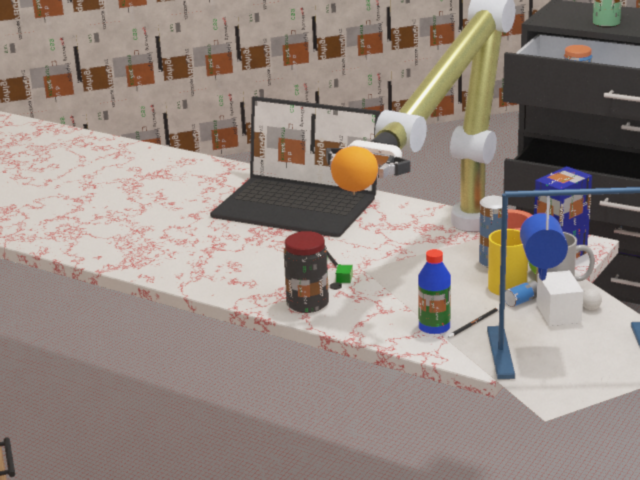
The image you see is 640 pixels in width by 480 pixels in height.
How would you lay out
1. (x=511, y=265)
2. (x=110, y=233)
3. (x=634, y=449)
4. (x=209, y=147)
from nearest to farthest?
(x=511, y=265) → (x=110, y=233) → (x=634, y=449) → (x=209, y=147)

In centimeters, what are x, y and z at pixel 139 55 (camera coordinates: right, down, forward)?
(-65.2, -66.6, 467.3)

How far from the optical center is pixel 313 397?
3.42m

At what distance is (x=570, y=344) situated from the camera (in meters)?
2.24

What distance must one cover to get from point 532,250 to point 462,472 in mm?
1114

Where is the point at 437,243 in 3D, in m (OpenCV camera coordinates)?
(0.237, 0.007, 2.608)

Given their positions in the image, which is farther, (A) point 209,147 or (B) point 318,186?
(A) point 209,147

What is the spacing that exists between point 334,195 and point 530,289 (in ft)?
1.95

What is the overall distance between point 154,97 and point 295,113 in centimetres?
202.1

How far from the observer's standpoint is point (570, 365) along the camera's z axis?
7.149ft

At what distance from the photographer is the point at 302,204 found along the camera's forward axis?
2770 mm

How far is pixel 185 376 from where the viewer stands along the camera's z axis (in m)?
3.53

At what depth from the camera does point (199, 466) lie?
3162mm

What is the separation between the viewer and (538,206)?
8.121ft

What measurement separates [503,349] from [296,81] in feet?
9.28

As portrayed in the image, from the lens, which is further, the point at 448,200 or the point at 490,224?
the point at 448,200

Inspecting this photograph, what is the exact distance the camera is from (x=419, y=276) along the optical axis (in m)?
2.26
